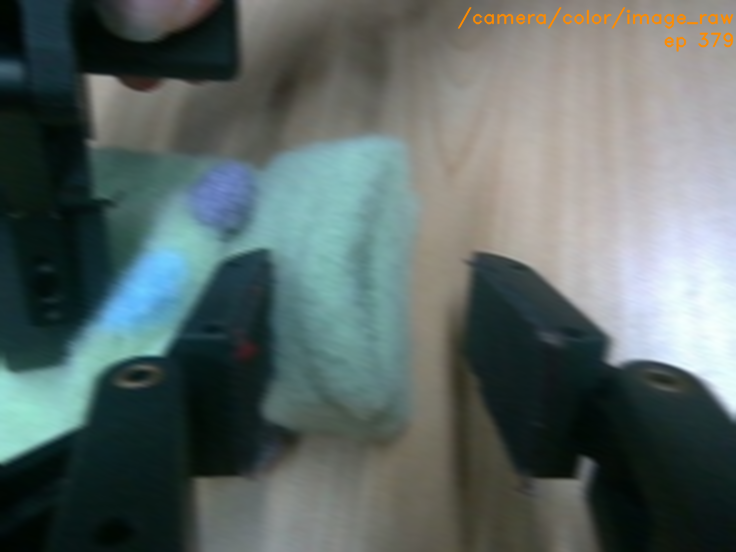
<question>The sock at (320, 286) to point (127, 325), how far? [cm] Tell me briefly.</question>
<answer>Somewhere around 3.8 cm.</answer>
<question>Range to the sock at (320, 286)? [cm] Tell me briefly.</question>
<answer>Maybe 8.7 cm.</answer>
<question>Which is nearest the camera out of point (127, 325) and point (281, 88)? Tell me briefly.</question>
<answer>Looks like point (127, 325).</answer>
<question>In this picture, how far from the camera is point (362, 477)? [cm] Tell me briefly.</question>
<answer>About 11.0 cm from the camera.</answer>
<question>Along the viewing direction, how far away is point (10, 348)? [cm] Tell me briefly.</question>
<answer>It's about 8.6 cm away.</answer>
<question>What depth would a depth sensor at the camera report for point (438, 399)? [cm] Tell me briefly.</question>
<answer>11.3 cm from the camera.</answer>
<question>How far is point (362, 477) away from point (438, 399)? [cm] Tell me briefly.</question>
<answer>Just about 2.4 cm.</answer>
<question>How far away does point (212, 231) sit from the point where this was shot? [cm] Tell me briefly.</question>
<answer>Estimated at 10.9 cm.</answer>
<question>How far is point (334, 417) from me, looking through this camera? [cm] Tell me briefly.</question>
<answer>The depth is 9.2 cm.</answer>
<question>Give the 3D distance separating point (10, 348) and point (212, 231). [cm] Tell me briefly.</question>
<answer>roughly 4.5 cm</answer>
